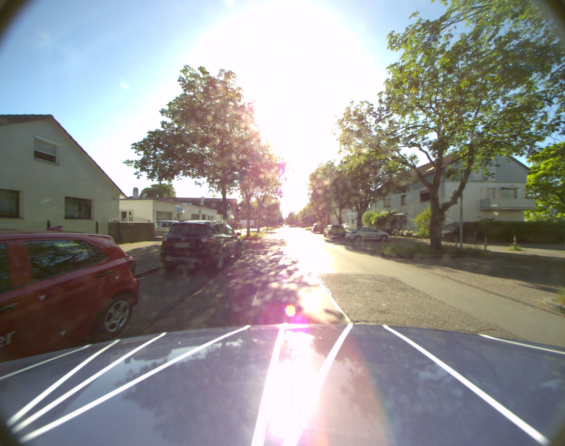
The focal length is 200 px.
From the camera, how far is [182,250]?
5.70m

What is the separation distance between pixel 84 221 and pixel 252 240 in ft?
37.1

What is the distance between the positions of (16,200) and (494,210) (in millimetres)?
35039

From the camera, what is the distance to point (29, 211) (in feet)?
30.4

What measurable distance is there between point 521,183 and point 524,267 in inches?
823

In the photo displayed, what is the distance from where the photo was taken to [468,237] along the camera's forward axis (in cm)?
1774

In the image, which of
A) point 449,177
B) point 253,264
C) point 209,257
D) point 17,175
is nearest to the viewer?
point 209,257

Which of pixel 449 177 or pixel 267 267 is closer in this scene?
pixel 267 267

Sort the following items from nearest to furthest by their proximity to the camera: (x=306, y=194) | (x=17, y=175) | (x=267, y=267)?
(x=267, y=267), (x=17, y=175), (x=306, y=194)

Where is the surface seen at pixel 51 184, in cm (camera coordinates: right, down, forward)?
(-1183, -206, 1011)

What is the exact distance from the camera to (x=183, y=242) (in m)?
5.71

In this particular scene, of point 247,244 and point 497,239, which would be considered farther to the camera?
point 497,239

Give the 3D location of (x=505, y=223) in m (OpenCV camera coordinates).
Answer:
(19.46, -0.12, 17.40)

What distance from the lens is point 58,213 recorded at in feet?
34.2

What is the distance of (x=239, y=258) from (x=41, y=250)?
701 centimetres

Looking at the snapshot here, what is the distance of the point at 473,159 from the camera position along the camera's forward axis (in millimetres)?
10135

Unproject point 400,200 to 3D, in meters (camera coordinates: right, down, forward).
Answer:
(16.48, -3.54, 28.09)

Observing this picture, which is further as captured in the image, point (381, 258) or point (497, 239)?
point (497, 239)

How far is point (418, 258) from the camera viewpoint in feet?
31.9

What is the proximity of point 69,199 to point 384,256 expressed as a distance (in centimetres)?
1743

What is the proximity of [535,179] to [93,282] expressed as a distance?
36604 millimetres

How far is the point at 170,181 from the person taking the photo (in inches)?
455

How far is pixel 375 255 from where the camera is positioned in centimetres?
1099
